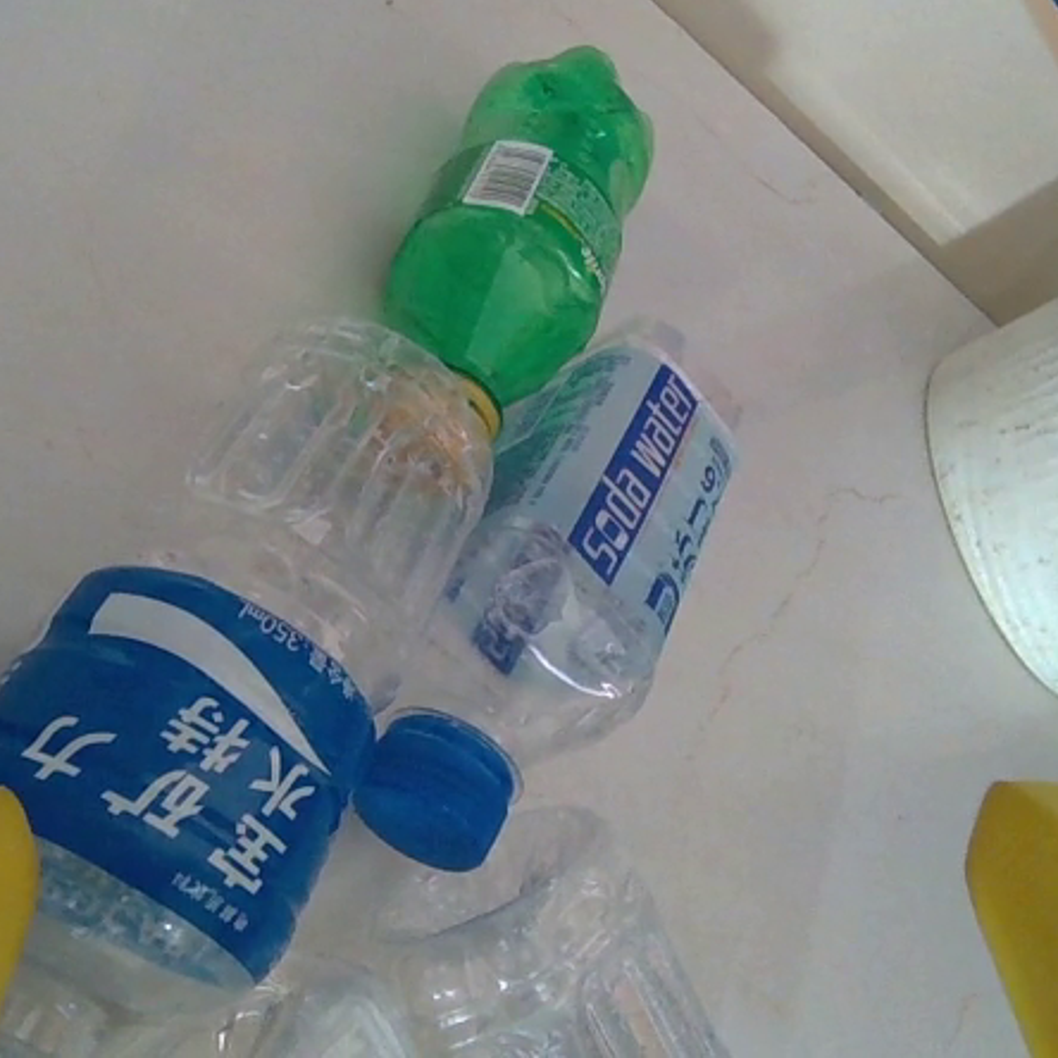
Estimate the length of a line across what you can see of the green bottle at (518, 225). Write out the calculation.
True size ≈ 5.4 cm
Opposite edges: (435, 183), (611, 273)
Size in the image = √((611 − 435)² + (273 − 183)²) = 198 px
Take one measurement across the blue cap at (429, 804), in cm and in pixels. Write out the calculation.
True size ≈ 3.1 cm
Opposite edges: (407, 856), (465, 725)
Size in the image = √((465 − 407)² + (856 − 725)²) = 143 px
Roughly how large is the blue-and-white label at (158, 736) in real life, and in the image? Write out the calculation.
True size ≈ 5.6 cm
Opposite edges: (22, 658), (332, 835)
Size in the image = √((332 − 22)² + (835 − 658)²) = 357 px
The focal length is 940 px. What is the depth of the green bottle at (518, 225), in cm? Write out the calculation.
Depth = focal length × true size / size in the image = 940 × 5.4 / 198 = 25.6 cm
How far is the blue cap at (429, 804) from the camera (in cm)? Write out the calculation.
Depth = focal length × true size / size in the image = 940 × 3.1 / 143 = 20.4 cm
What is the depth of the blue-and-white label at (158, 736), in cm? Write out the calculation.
Depth = focal length × true size / size in the image = 940 × 5.6 / 357 = 14.7 cm
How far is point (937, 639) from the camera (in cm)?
43.9
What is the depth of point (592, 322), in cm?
26.0
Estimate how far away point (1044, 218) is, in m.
0.626
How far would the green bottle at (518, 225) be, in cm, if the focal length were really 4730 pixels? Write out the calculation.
Depth = focal length × true size / size in the image = 4730 × 5.4 / 198 = 129.0 cm
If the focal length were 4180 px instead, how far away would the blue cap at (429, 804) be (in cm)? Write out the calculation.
Depth = focal length × true size / size in the image = 4180 × 3.1 / 143 = 90.6 cm
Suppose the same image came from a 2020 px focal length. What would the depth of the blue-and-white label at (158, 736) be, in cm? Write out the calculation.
Depth = focal length × true size / size in the image = 2020 × 5.6 / 357 = 31.7 cm
